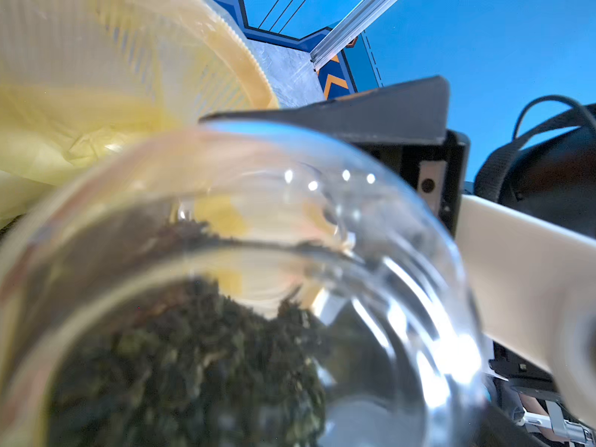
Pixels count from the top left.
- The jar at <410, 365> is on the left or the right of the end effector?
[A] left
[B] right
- [B] right
